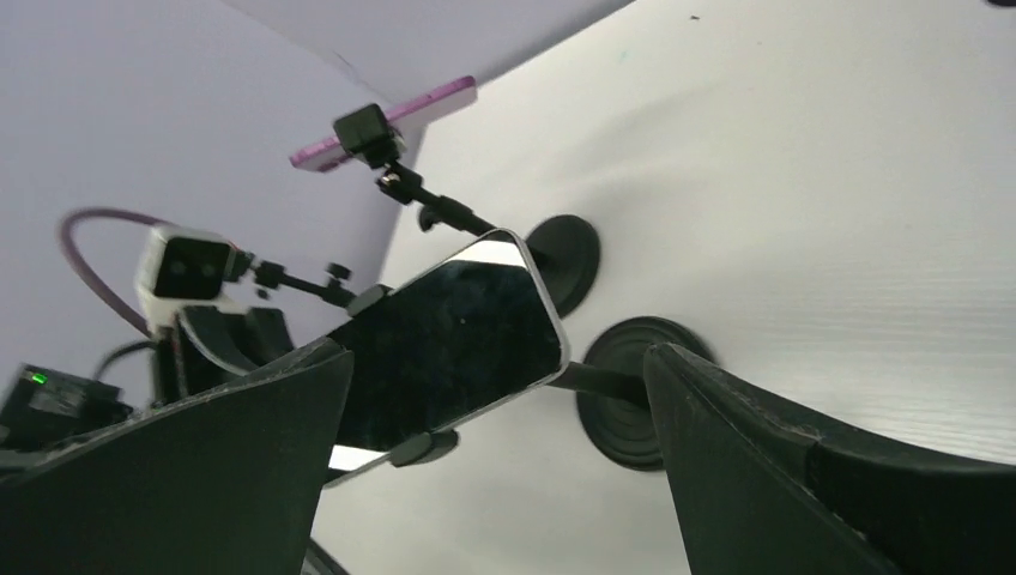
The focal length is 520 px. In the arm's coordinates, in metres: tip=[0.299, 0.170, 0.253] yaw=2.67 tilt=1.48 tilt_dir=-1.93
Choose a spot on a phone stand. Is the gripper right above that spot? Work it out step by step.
Phone stand: pixel (562, 242)
Going straight down, the gripper lands at: (841, 472)
Offset right in the picture ~ -0.170 m
Offset up in the picture ~ 0.241 m
Picture right, in the arm's axes = (cos(yaw), sin(yaw)) = (cos(2.67), sin(2.67)) = (-0.891, 0.454)
Picture up, in the arm's axes = (-sin(yaw), cos(yaw)) = (-0.454, -0.891)
Move = offset right * picture right + offset up * picture up = -0.170 * (-0.891, 0.454) + 0.241 * (-0.454, -0.891) = (0.042, -0.292) m
Target = tip + move = (0.299, 0.170) + (0.042, -0.292) = (0.341, -0.122) m
Distance to move = sqrt(0.042**2 + (-0.292)**2) = 0.295 m
Lined up (within 0.02 m)? 0.295 >= 0.02, so no
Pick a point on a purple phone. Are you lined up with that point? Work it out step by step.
Purple phone: pixel (322, 156)
Going straight down, the gripper lands at: (841, 472)
Offset right in the picture ~ -0.192 m
Offset up in the picture ~ 0.220 m
Picture right, in the arm's axes = (cos(yaw), sin(yaw)) = (cos(2.67), sin(2.67)) = (-0.891, 0.454)
Picture up, in the arm's axes = (-sin(yaw), cos(yaw)) = (-0.454, -0.891)
Move = offset right * picture right + offset up * picture up = -0.192 * (-0.891, 0.454) + 0.220 * (-0.454, -0.891) = (0.071, -0.283) m
Target = tip + move = (0.299, 0.170) + (0.071, -0.283) = (0.370, -0.113) m
Distance to move = sqrt(0.071**2 + (-0.283)**2) = 0.292 m
Lined up (within 0.02 m)? 0.292 >= 0.02, so no
